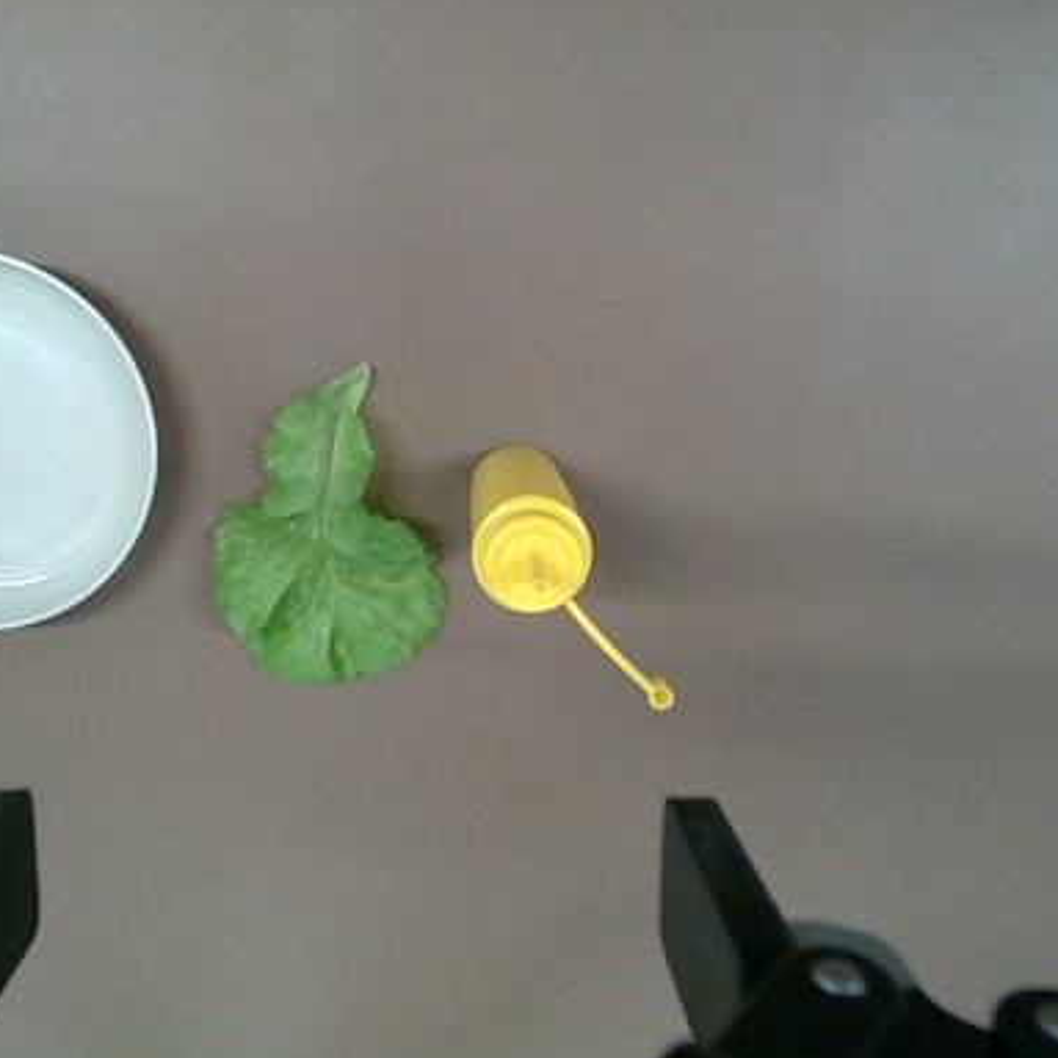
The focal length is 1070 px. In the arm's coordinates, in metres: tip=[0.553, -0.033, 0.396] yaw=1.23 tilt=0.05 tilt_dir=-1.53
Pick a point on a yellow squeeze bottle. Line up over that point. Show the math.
Yellow squeeze bottle: at (529, 537)
Where the gripper would land: (436, 443)
Offset right in the picture ≈ 0.039 m
Offset up in the picture ≈ -0.015 m
Picture right, in the arm's axes = (cos(yaw), sin(yaw)) = (cos(1.23), sin(1.23)) = (0.334, 0.942)
Picture up, in the arm's axes = (-sin(yaw), cos(yaw)) = (-0.942, 0.334)
Move = offset right × picture right + offset up × picture up = 0.039 × (0.334, 0.942) + (-0.015) × (-0.942, 0.334) = (0.027, 0.032) m
Goal = tip + move = (0.553, -0.033) + (0.027, 0.032) = (0.580, -0.001) m
Distance to move = √(0.027² + 0.032²) = 0.042 m
Lined up already (within 0.02 m)? 0.042 ≥ 0.02, so no
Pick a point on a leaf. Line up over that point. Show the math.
Leaf: at (332, 595)
Where the gripper would land: (436, 443)
Offset right in the picture ≈ -0.055 m
Offset up in the picture ≈ -0.078 m
Picture right, in the arm's axes = (cos(yaw), sin(yaw)) = (cos(1.23), sin(1.23)) = (0.334, 0.942)
Picture up, in the arm's axes = (-sin(yaw), cos(yaw)) = (-0.942, 0.334)
Move = offset right × picture right + offset up × picture up = -0.055 × (0.334, 0.942) + (-0.078) × (-0.942, 0.334) = (0.055, -0.078) m
Goal = tip + move = (0.553, -0.033) + (0.055, -0.078) = (0.608, -0.111) m
Distance to move = √(0.055² + (-0.078)²) = 0.095 m
Lined up already (within 0.02 m)? 0.095 ≥ 0.02, so no
